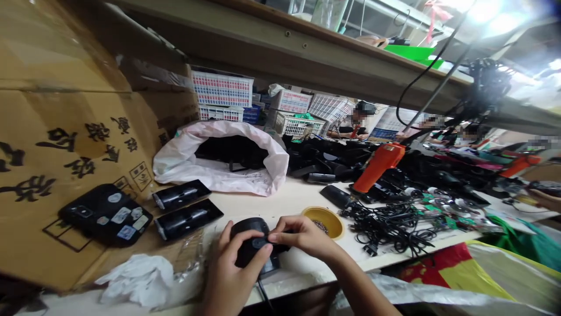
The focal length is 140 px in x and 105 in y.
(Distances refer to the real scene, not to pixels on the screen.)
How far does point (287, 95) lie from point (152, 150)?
245.2cm

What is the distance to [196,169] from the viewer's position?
17.50 inches

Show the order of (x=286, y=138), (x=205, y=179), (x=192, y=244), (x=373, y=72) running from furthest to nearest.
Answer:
1. (x=286, y=138)
2. (x=205, y=179)
3. (x=373, y=72)
4. (x=192, y=244)

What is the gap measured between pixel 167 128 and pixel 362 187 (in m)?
0.625

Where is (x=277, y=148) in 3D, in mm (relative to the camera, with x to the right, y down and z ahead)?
(-7, -33, 437)

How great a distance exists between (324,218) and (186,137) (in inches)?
18.57

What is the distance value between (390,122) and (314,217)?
2.957 metres

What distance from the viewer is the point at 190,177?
0.428 metres

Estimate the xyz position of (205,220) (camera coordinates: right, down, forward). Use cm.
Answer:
(-17.9, 20.6, 33.6)

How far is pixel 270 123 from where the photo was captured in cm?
286.2

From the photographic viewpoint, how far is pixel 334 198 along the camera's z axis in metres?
0.482

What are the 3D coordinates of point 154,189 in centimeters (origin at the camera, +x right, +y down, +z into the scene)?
(-34.9, 12.3, 38.6)

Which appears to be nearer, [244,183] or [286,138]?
[244,183]

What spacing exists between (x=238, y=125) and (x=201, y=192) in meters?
0.282

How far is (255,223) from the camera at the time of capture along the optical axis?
0.273 m

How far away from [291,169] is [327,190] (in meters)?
0.184

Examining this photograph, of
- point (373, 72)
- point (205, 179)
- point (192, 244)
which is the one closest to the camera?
point (192, 244)

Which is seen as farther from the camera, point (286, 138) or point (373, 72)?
point (286, 138)

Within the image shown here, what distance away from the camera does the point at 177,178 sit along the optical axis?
0.408 meters

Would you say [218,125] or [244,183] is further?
[244,183]

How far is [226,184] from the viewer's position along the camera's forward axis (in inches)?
17.31

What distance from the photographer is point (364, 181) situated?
33.3 cm

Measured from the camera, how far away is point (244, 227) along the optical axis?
0.863ft
